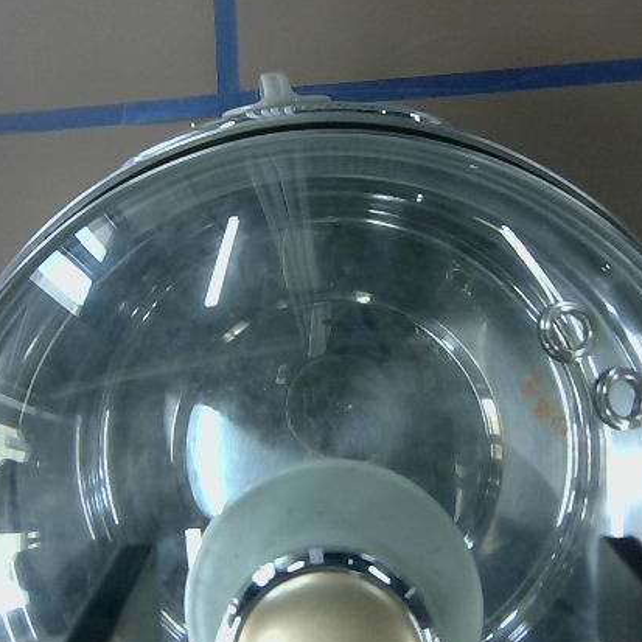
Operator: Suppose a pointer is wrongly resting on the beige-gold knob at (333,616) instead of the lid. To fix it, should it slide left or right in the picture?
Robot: Left.
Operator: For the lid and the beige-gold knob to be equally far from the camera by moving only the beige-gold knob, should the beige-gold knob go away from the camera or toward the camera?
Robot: Away from the camera.
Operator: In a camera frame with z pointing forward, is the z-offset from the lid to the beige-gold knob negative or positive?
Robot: Negative.
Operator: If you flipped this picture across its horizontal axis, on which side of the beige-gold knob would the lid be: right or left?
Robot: Left.
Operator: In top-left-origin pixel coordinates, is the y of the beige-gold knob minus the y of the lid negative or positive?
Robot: Positive.
